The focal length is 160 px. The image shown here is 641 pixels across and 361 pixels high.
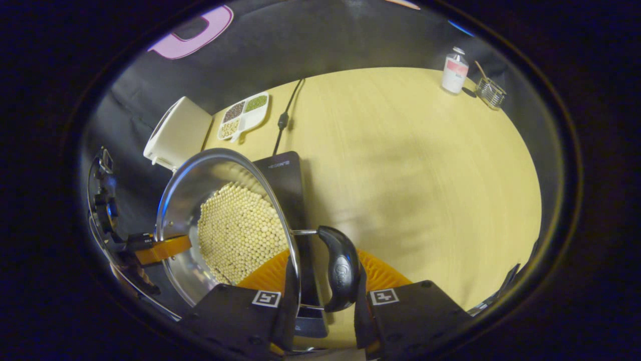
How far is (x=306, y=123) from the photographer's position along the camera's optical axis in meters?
0.31

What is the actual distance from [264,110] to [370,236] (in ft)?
1.24

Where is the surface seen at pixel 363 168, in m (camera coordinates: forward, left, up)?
(0.250, -0.068, 0.029)

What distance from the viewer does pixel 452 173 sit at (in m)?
0.21

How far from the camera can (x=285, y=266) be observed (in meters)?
0.11

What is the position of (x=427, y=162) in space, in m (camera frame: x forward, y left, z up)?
(0.225, -0.178, 0.042)

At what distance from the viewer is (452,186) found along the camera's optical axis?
7.85 inches

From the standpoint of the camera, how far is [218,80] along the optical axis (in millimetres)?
310

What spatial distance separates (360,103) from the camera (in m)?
0.30

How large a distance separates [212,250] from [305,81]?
1.697 feet

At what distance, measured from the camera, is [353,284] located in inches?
3.60

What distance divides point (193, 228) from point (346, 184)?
291 millimetres

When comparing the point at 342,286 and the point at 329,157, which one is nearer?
the point at 342,286

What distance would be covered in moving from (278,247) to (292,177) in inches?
4.07

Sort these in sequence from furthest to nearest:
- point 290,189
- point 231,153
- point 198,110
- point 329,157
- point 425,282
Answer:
point 198,110 > point 329,157 > point 290,189 > point 231,153 > point 425,282

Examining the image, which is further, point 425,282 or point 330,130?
point 330,130

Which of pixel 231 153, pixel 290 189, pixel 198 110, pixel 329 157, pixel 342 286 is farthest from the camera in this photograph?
pixel 198 110

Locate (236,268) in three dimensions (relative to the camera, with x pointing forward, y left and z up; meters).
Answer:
(0.180, 0.123, -0.139)

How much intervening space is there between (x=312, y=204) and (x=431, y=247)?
7.95 inches

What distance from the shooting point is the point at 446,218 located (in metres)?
0.19

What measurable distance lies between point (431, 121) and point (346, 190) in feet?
0.79

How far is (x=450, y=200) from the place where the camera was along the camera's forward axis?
0.19m

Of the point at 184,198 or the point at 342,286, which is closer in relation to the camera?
the point at 342,286
